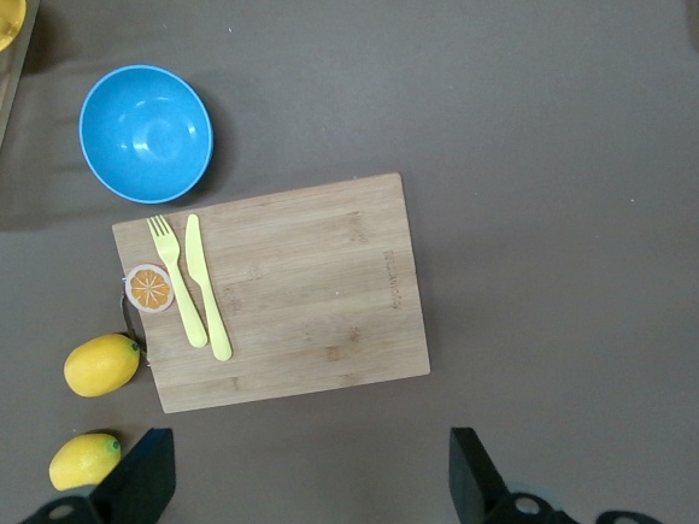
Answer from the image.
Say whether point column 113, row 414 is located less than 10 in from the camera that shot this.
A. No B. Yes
A.
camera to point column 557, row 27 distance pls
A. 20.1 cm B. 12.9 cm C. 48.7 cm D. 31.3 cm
C.
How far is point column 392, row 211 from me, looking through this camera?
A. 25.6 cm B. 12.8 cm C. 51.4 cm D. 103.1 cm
C.
